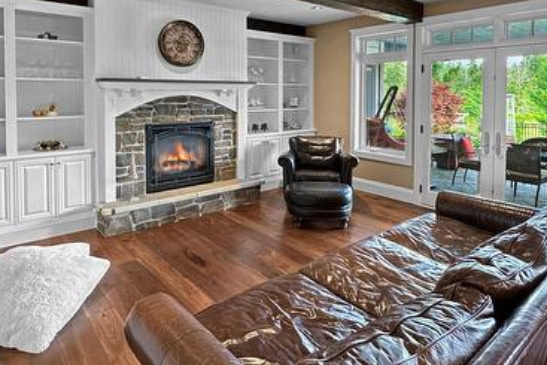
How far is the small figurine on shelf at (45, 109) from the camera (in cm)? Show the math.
Opposite edges: (31, 113), (59, 108)
Actual span ≈ 31.8 cm
Apparent span = sqrt((59 - 31)^2 + (113 - 108)^2) = 28 px
Focal length ≈ 440 px
Distance from the camera = focal length * actual span / apparent span = 440 * 31.8 / 28 = 499.7 cm
